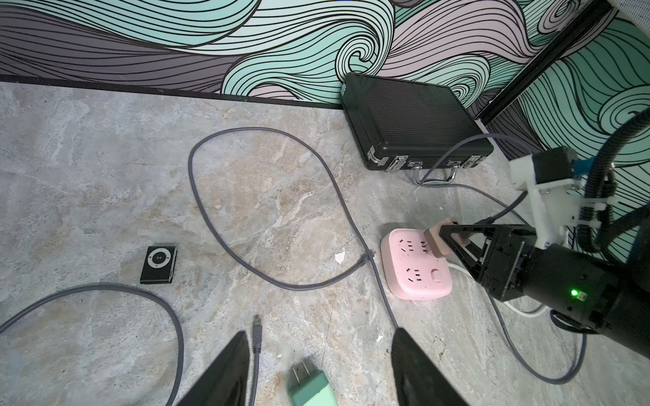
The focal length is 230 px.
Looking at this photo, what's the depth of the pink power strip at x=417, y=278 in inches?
12.8
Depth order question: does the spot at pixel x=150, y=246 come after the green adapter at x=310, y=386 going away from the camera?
Yes.
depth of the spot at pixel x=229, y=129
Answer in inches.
15.6
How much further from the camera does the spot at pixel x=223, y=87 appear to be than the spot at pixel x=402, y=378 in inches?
14.5
